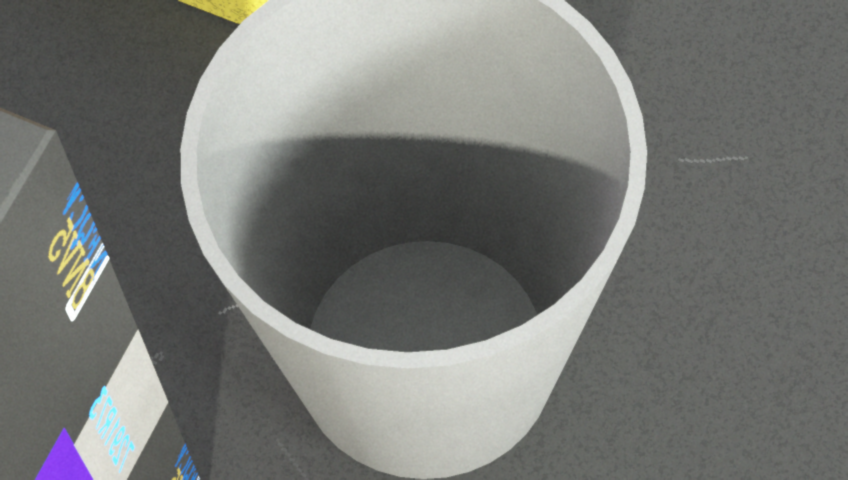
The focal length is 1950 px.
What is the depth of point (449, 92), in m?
0.416
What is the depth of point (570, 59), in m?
0.384
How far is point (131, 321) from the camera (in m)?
0.349
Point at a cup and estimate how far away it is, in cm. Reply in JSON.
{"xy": [415, 210], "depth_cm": 45.6}
